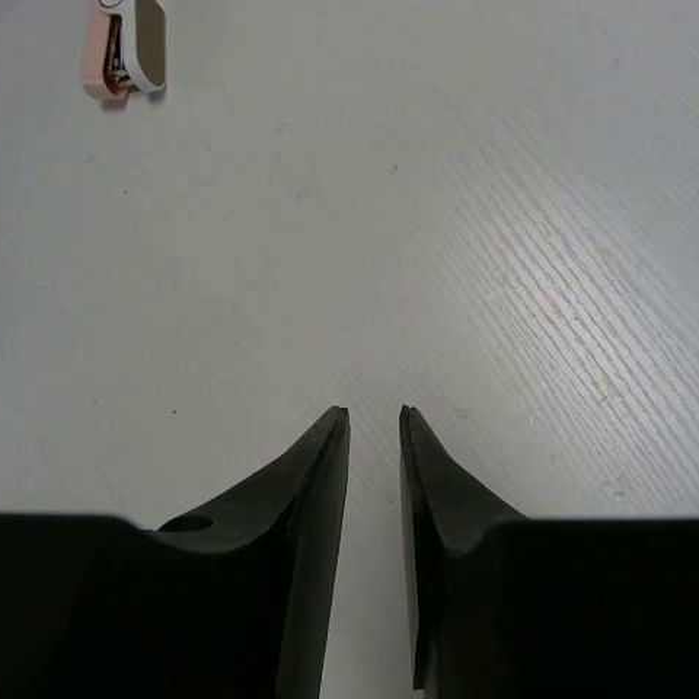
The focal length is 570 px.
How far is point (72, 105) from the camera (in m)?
0.346
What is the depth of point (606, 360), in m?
0.253
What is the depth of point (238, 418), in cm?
29.2
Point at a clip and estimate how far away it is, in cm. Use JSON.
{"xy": [124, 47], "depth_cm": 30.8}
